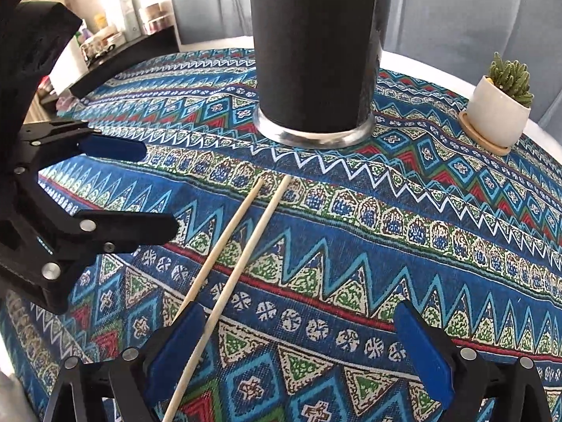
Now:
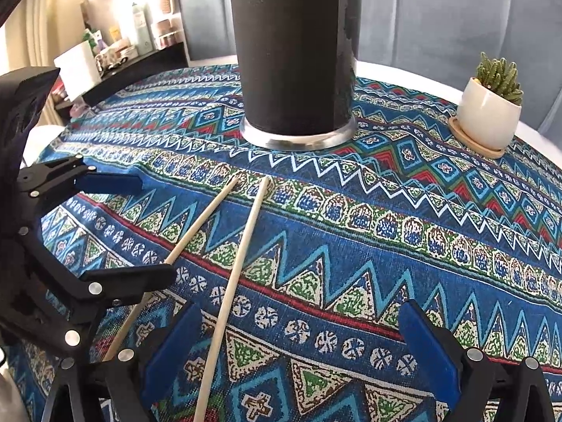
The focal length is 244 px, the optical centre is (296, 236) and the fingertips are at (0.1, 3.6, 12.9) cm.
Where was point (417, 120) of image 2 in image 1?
[431, 116]
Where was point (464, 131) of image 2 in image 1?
[474, 127]
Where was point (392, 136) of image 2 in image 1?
[411, 135]
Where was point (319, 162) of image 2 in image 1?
[348, 164]
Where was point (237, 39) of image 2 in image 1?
[255, 29]
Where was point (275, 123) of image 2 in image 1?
[295, 118]
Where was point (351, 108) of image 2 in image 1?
[370, 103]
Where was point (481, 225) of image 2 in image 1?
[494, 227]
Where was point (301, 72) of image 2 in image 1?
[329, 68]
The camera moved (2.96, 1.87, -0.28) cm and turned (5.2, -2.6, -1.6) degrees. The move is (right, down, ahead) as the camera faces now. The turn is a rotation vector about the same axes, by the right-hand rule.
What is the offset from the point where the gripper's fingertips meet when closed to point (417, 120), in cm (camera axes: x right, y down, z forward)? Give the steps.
Same point in image 1: (431, 116)
Lens distortion: too large to triangulate
Estimated depth ~ 22.2 cm
Right of the camera ~ 13.5 cm
Down from the camera ~ -12.8 cm
From the fingertips = (right, down, depth) - fingertips = (13.5, -12.8, 22.2) - (0.1, 3.6, 12.9) = (13.4, -16.4, 9.3) cm
Between the fingers? no
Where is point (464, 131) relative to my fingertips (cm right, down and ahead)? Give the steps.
Same point in image 1: (474, 127)
Lens distortion: too large to triangulate
Estimated depth ~ 21.5 cm
Right of the camera ~ 19.8 cm
Down from the camera ~ -12.4 cm
From the fingertips = (right, down, depth) - fingertips = (19.8, -12.4, 21.5) - (0.1, 3.6, 12.9) = (19.7, -16.0, 8.6) cm
Between the fingers? no
